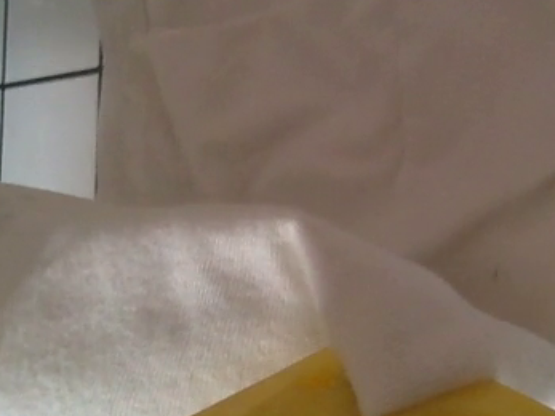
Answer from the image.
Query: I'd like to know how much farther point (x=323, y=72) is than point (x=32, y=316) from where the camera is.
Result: 11.0 cm
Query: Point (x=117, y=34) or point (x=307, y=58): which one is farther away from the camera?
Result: Point (x=117, y=34)
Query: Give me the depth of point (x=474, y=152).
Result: 20.9 cm
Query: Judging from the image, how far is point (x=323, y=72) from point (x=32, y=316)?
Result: 15.2 cm
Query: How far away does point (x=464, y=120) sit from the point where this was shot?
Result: 21.2 cm
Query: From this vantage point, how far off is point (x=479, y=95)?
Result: 20.9 cm
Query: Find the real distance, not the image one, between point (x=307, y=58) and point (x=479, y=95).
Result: 7.9 cm
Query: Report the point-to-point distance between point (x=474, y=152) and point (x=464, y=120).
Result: 1.2 cm
